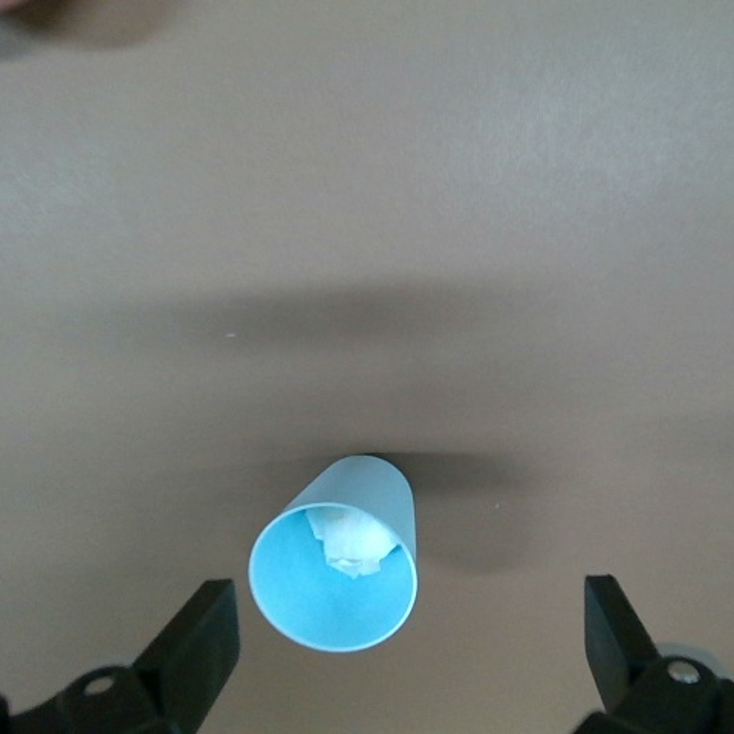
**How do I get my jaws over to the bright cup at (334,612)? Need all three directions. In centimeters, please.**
left: 4.7, down: 7.7 and forward: 12.5

